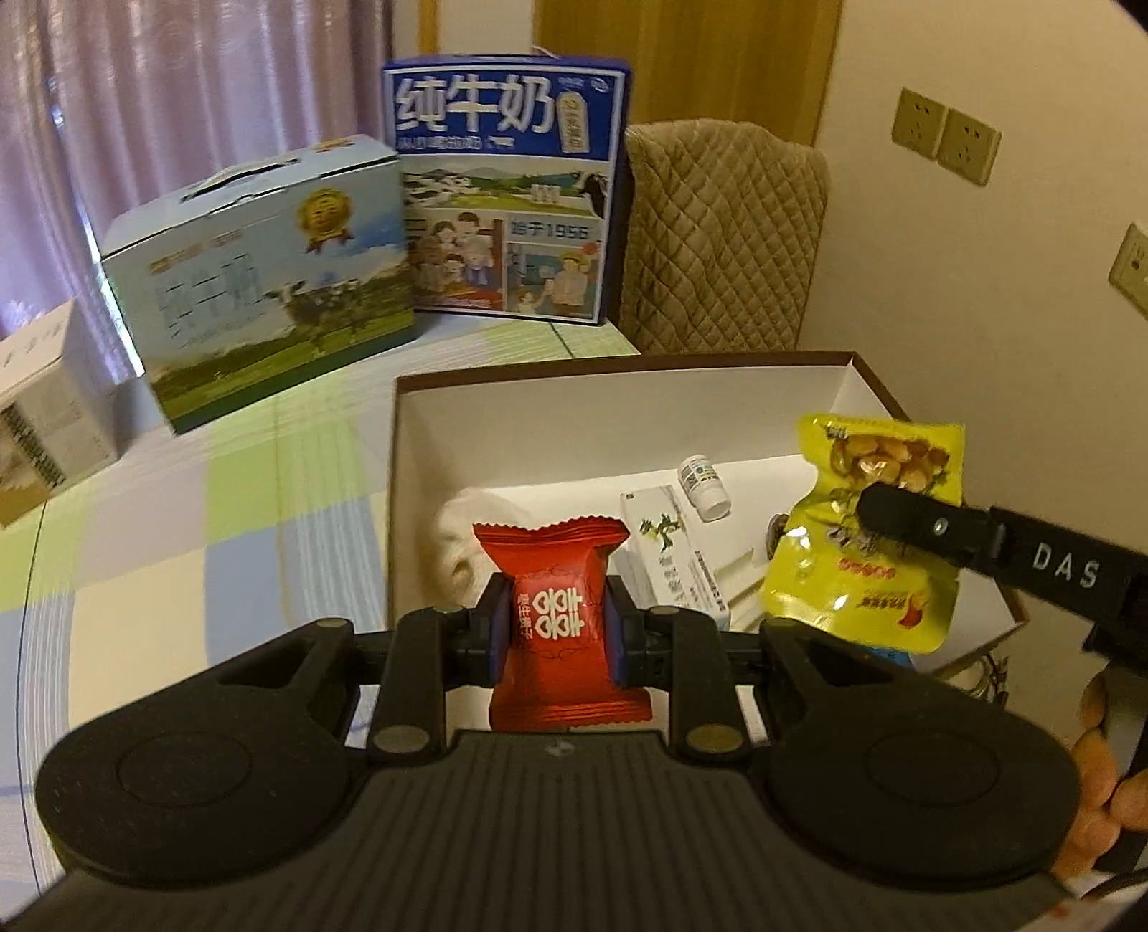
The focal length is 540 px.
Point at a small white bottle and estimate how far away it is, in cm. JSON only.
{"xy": [699, 480], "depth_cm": 39.6}
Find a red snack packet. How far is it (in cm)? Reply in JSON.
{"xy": [556, 677], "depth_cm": 13.0}
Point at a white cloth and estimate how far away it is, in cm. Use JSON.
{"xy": [464, 568], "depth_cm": 31.9}
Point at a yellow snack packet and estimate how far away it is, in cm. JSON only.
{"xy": [870, 590], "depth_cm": 17.8}
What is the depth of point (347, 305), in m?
0.46
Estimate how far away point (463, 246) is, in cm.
51.0
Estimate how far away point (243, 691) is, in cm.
6.2
